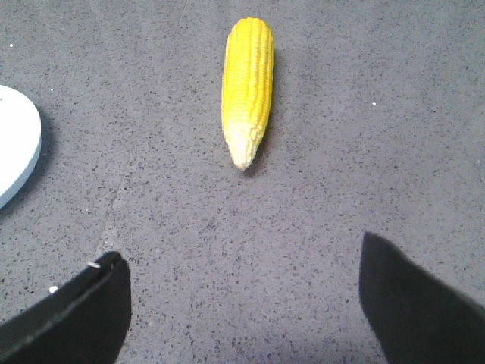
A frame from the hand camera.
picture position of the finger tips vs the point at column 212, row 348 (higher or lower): higher
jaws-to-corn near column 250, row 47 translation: 0.2 inches right, then 2.3 inches up, then 11.1 inches forward
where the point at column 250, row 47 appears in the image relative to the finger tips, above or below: above
